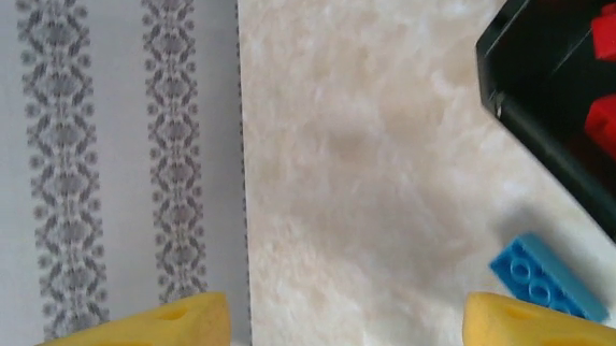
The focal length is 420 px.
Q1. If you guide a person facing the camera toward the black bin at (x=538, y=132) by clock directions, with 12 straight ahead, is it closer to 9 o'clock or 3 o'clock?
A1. 9 o'clock

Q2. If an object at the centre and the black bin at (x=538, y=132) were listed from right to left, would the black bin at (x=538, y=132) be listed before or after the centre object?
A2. before

